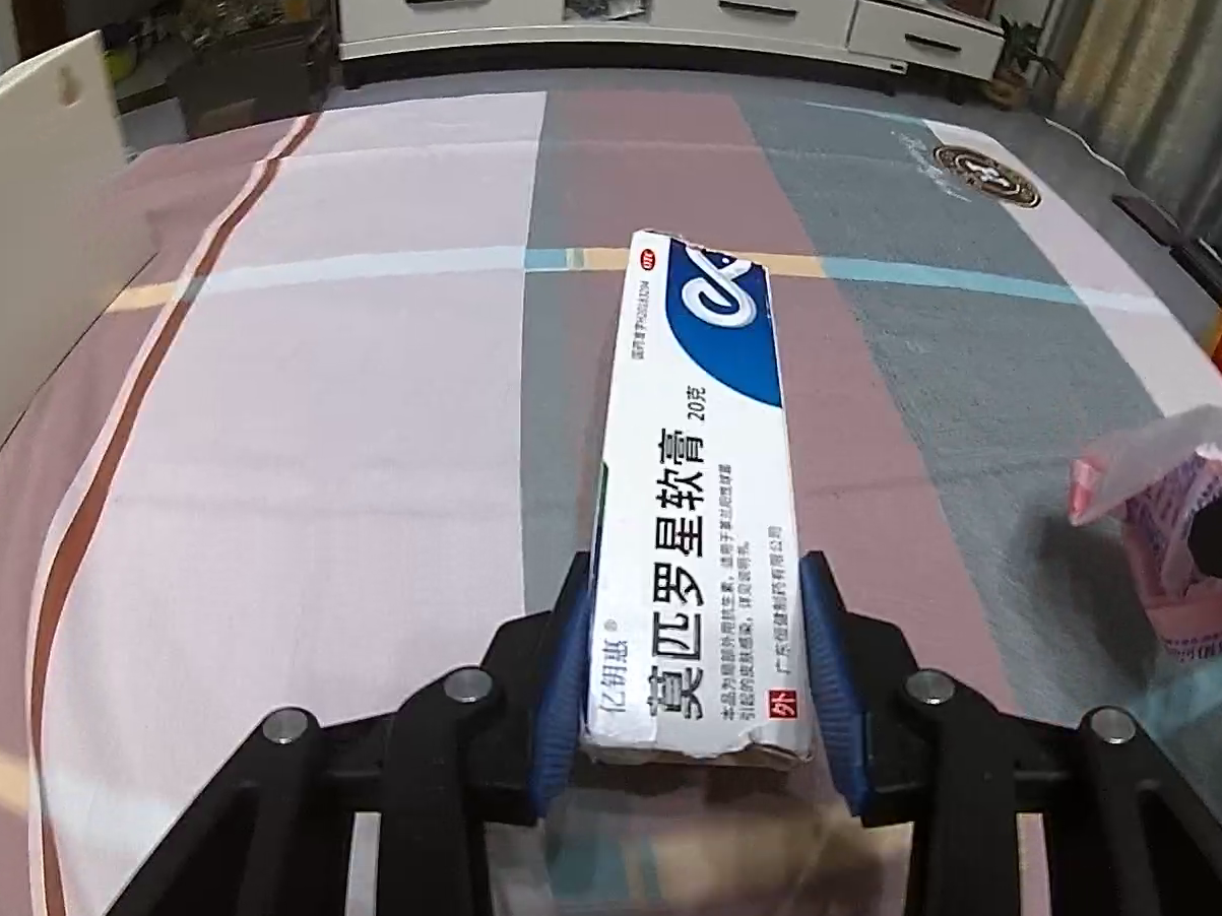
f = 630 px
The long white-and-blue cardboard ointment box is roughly 4 centimeters across.
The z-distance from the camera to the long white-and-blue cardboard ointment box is 10 centimeters.
